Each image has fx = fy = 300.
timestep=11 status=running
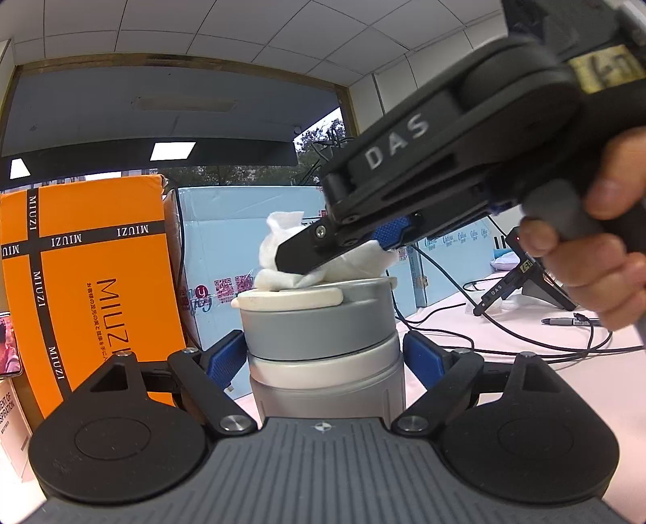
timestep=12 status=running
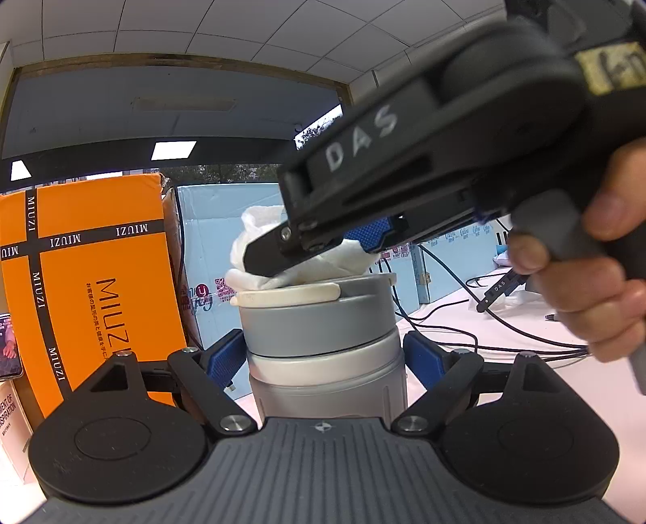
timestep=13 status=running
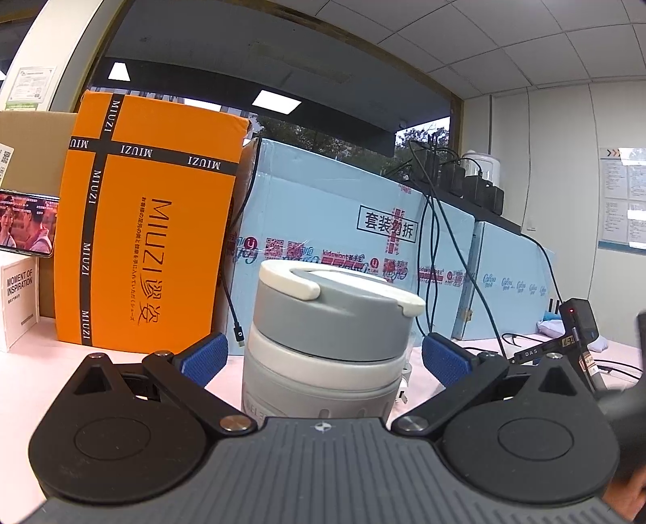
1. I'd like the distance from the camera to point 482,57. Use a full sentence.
In this image, the depth of point 482,57 is roughly 183.5 cm.
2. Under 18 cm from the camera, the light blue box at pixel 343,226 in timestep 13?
no
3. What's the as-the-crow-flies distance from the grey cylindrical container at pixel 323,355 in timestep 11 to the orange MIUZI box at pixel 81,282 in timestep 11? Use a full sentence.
distance from the grey cylindrical container at pixel 323,355 in timestep 11 to the orange MIUZI box at pixel 81,282 in timestep 11 is roughly 27.8 cm
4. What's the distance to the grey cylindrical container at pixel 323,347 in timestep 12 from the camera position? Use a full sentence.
The grey cylindrical container at pixel 323,347 in timestep 12 has a depth from the camera of 10.5 cm.
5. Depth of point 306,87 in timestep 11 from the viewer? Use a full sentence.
From where the picture was taken, point 306,87 in timestep 11 is about 276.9 cm away.
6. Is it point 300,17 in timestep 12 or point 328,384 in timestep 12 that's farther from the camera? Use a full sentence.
From the camera's viewpoint, the farther of point 300,17 in timestep 12 and point 328,384 in timestep 12 is point 300,17 in timestep 12.
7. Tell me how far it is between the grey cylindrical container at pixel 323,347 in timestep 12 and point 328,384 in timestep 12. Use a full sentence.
The estimated distance from point 328,384 in timestep 12 to the grey cylindrical container at pixel 323,347 in timestep 12 is 1.4 cm.
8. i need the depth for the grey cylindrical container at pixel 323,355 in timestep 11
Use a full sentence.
The estimated depth of the grey cylindrical container at pixel 323,355 in timestep 11 from the camera is 10.8 cm.
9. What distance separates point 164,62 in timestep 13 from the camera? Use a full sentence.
The camera is separated from point 164,62 in timestep 13 by 259.7 cm.
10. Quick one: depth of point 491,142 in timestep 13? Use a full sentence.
Point 491,142 in timestep 13 lies at roughly 237.2 cm from the camera.
